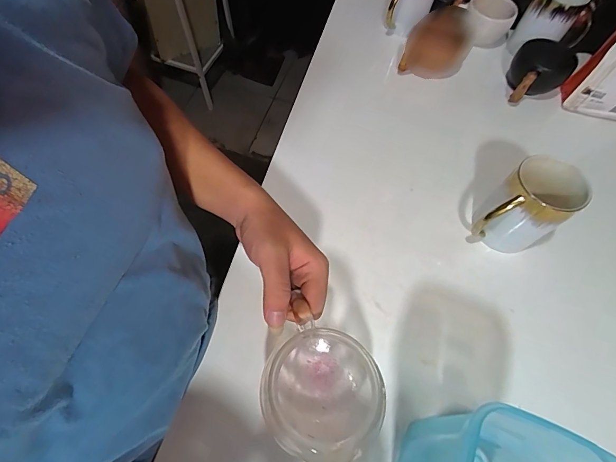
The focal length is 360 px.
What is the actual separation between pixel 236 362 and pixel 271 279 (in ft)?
0.512

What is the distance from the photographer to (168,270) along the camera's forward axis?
0.923 feet

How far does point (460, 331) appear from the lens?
422 millimetres

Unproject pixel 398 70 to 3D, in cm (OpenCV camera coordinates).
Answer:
(14.7, -27.0, 60.5)

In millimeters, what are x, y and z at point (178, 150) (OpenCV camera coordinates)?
(-126, -79, 336)

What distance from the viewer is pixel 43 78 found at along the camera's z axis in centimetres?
15.4

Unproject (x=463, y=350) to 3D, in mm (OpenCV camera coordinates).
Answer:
(163, 125, 410)

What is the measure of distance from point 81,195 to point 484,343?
0.411 metres

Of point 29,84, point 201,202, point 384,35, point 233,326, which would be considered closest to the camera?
point 29,84

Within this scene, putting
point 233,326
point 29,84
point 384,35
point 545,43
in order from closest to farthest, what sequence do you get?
point 29,84
point 233,326
point 545,43
point 384,35

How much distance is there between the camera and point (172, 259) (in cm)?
29.2

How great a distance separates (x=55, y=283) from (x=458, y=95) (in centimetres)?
61.1

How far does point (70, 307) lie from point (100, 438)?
109 mm

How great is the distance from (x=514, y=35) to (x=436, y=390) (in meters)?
0.621

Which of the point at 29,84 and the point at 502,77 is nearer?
the point at 29,84

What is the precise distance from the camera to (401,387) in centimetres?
39.3

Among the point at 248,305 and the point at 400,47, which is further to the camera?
the point at 400,47

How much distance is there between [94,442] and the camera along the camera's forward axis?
0.239 metres

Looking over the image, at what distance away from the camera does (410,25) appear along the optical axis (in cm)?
64.7

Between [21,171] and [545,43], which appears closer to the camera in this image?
[21,171]

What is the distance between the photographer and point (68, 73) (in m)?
0.166

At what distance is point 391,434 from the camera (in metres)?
0.365

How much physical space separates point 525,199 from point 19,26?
43.4 cm
